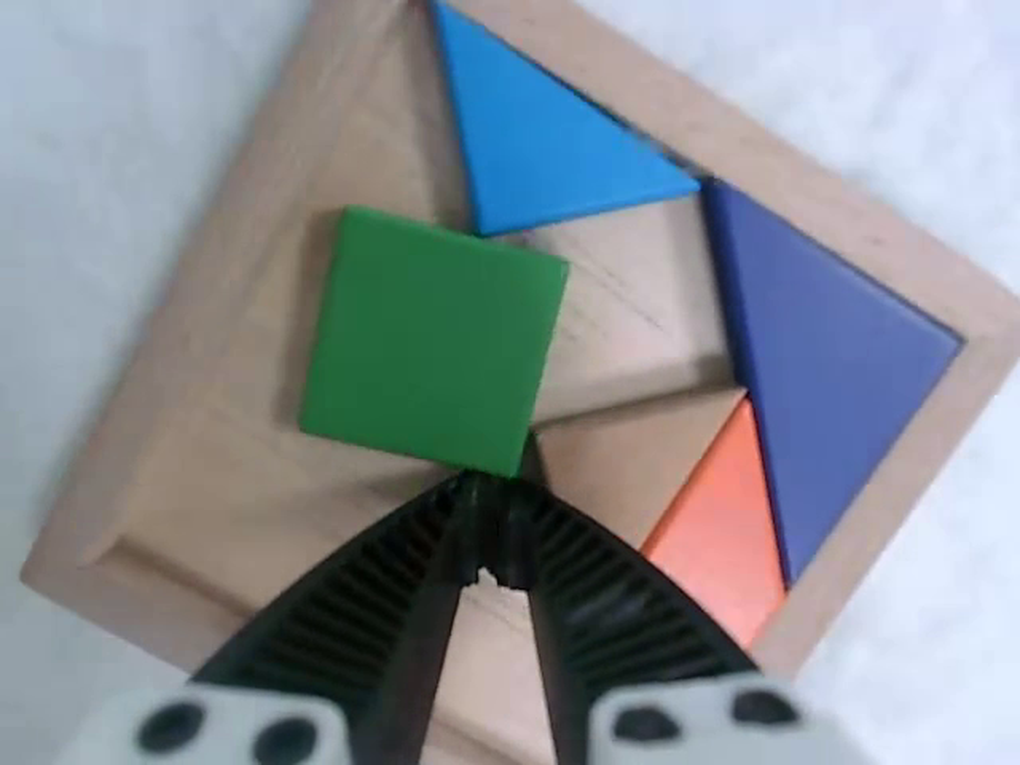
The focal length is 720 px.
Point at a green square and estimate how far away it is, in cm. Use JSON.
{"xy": [434, 341], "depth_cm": 11.6}
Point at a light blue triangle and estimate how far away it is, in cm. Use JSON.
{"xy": [542, 134], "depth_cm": 11.3}
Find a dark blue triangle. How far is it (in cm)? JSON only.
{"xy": [829, 367], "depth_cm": 11.7}
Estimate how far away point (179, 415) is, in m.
0.122
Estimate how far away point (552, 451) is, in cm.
11.9
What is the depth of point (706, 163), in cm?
11.3
